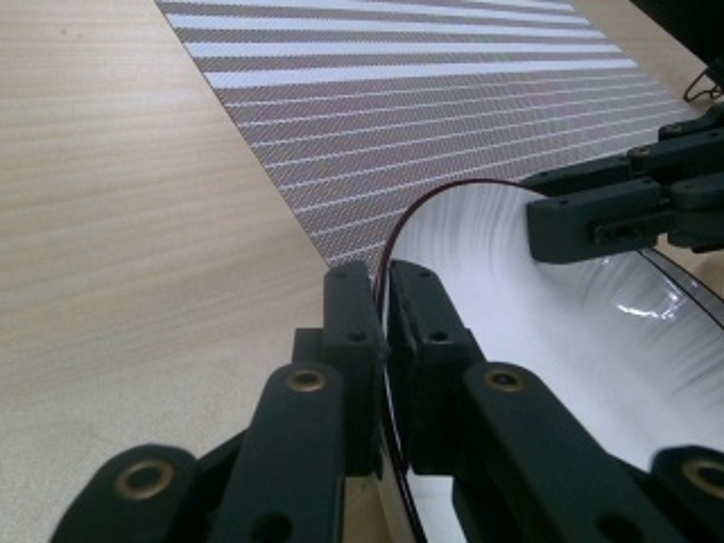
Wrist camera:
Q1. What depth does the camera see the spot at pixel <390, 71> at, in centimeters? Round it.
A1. approximately 30cm

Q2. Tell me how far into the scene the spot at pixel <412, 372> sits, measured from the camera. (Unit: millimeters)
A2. approximately 79mm

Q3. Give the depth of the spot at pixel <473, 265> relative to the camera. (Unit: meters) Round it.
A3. approximately 0.18m

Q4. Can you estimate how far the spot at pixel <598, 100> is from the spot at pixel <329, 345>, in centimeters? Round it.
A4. approximately 41cm

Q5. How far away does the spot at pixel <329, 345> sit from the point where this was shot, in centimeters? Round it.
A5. approximately 8cm

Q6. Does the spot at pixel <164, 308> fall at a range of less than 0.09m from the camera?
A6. no

